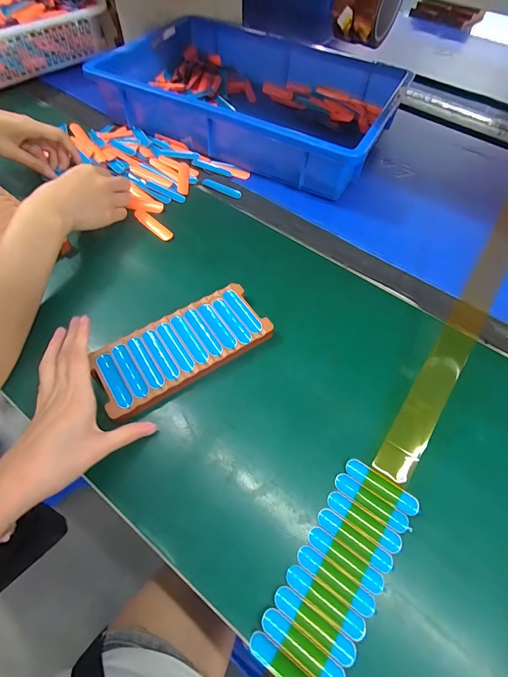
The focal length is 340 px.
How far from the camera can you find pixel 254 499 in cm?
28.5

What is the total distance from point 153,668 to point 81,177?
0.54 m

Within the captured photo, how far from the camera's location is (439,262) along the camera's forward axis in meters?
0.44

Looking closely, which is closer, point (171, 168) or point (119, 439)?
point (119, 439)

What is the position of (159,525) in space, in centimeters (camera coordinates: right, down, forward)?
(-7.6, 14.9, 27.5)

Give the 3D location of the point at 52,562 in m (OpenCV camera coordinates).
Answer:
(-0.420, 0.466, 0.718)

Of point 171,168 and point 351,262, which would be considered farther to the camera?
point 171,168

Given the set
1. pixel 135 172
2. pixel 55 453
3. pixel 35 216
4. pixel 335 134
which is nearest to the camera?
pixel 55 453

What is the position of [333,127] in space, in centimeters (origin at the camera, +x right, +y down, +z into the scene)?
(13.6, -36.1, 59.0)

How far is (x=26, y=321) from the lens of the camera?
13.63 inches

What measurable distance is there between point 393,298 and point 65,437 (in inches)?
13.86

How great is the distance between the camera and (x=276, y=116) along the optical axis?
0.61m

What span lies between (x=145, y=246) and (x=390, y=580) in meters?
0.42

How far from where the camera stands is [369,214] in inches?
19.85

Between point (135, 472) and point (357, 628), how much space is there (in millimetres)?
202

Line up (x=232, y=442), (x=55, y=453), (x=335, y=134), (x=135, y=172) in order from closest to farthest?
(x=55, y=453) → (x=232, y=442) → (x=135, y=172) → (x=335, y=134)

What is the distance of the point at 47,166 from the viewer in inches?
19.14

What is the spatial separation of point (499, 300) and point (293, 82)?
529mm

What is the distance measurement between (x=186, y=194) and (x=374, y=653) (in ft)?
1.70

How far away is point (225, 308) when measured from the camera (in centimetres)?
36.8

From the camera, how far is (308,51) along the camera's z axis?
60.6cm

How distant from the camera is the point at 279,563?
26.0 centimetres
